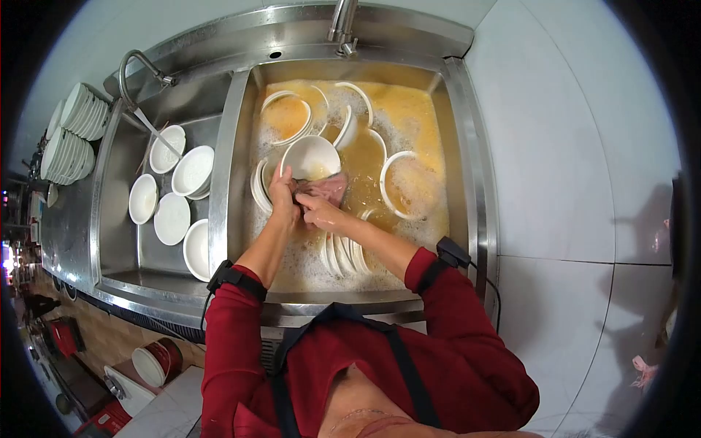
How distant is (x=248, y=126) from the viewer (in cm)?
50.4

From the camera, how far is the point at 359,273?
52.3cm

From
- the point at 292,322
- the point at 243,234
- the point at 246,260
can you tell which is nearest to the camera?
the point at 246,260

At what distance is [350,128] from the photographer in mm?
543

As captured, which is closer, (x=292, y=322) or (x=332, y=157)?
(x=292, y=322)

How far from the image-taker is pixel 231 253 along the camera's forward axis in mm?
428

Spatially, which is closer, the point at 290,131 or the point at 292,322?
the point at 292,322

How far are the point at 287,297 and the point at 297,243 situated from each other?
127 millimetres

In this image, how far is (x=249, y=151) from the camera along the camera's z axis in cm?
51.1

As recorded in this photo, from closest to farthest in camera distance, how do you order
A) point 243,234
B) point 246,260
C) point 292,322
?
point 246,260
point 292,322
point 243,234

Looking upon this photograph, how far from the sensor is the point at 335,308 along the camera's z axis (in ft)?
0.994

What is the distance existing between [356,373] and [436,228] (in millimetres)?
436

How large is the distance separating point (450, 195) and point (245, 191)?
512 mm

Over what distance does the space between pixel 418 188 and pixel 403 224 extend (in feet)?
0.332

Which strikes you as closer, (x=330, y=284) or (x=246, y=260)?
(x=246, y=260)

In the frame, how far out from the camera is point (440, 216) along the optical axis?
1.796 feet

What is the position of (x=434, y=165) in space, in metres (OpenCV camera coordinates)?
(0.240, -0.165, 0.548)

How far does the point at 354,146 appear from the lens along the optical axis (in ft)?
1.818

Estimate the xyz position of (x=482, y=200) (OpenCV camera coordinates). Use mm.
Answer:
(308, -62, 433)

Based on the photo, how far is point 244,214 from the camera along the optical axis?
505 mm

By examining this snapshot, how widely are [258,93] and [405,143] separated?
435 mm

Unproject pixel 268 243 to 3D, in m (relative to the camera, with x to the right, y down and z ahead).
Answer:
(-0.133, 0.028, 0.375)

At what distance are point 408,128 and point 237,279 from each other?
53.9 centimetres
